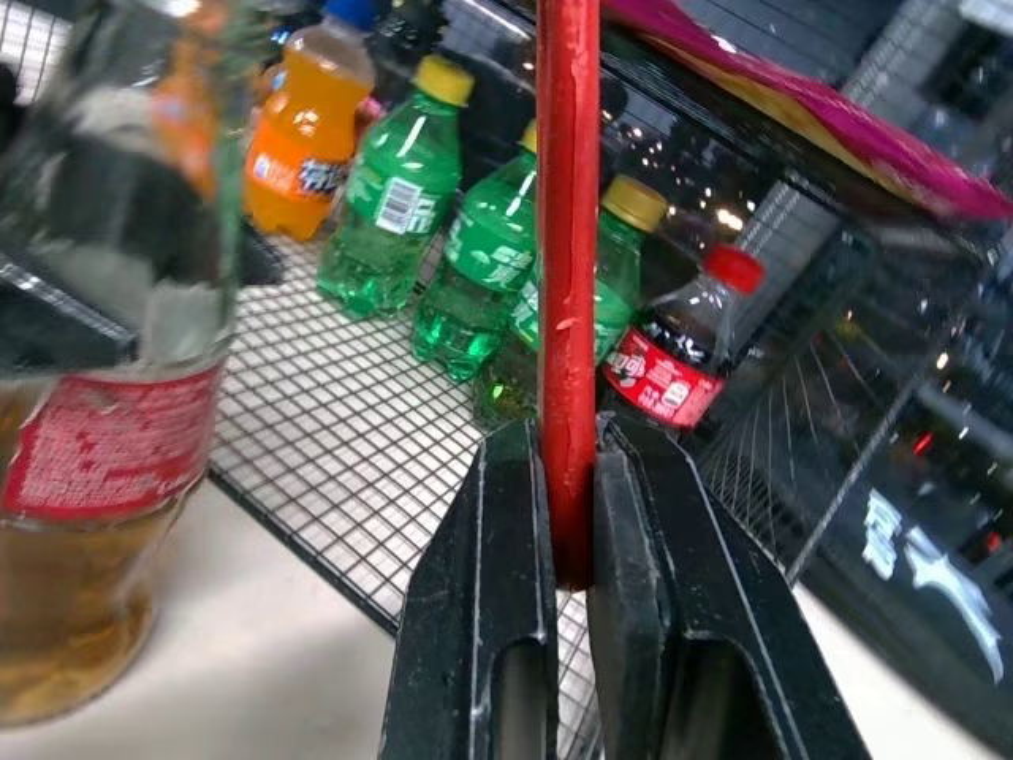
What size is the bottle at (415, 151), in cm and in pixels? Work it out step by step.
True size ≈ 15.5 cm
Endpoints: (346, 311), (454, 65)
Size in the image = √((454 - 346)² + (311 - 65)²) = 269 px
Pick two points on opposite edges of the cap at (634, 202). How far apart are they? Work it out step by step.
True size ≈ 2.0 cm
Endpoints: (624, 221), (644, 185)
Size in the image = √((644 - 624)² + (221 - 185)²) = 41 px
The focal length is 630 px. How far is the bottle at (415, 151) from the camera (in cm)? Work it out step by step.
Depth = focal length · true size / size in the image = 630 · 15.5 / 269 = 36.3 cm
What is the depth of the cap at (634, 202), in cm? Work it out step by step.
Depth = focal length · true size / size in the image = 630 · 2.0 / 41 = 30.7 cm
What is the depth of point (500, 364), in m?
0.35
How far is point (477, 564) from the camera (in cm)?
6.6
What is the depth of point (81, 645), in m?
0.15
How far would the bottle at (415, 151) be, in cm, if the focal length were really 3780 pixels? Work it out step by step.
Depth = focal length · true size / size in the image = 3780 · 15.5 / 269 = 217.8 cm
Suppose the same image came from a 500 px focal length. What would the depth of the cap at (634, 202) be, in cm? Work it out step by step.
Depth = focal length · true size / size in the image = 500 · 2.0 / 41 = 24.4 cm
